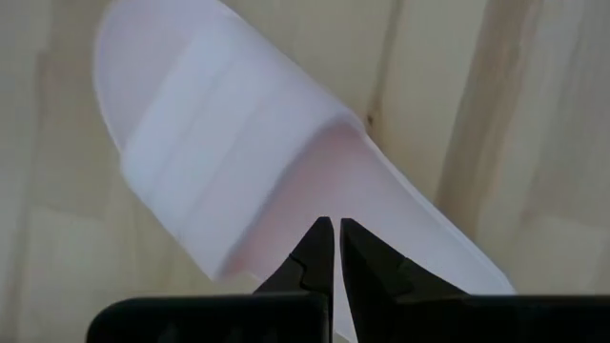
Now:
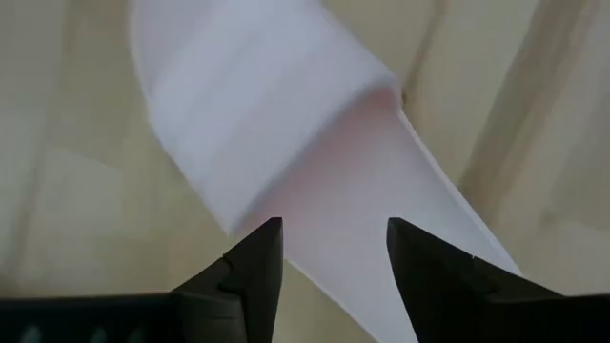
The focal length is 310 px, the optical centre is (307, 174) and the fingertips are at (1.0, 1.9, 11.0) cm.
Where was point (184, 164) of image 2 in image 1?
[162, 216]
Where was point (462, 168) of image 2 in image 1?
[436, 181]
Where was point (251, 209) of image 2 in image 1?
[234, 251]
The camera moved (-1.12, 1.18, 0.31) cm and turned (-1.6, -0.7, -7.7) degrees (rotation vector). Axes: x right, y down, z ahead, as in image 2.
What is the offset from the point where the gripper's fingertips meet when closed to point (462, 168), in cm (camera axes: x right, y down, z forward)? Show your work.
In image 1: (436, 181)
Lens distortion: small
Without the rotation = (436, 181) rotated by (1.6, 0.7, 7.7) degrees = (439, 190)
Parallax in x = 439 - 462 = -23 px
Pixels from centre = 439 - 307 = 132 px
Depth = (focal length * move right - pixels from centre * move ahead) / parallax = (310 * (-1.12) - 132 * 0.31) / (-23) = (-347.2 - 40.92) / (-23) = -388.12 / (-23) = 16.9 cm
Right of the camera = (x - centre x) * depth / focal length = (462 - 307) * 16.9 / 310 = 8.4 cm
Down from the camera = (y - centre y) * depth / focal length = (168 - 174) * 16.9 / 310 = -0.3 cm
From the fingertips = (right, down, depth) - fingertips = (8.4, -0.3, 16.9) - (1.0, 1.9, 11.0) = (7.4, -2.2, 5.9) cm
Would the fingertips close on that exact spot? no
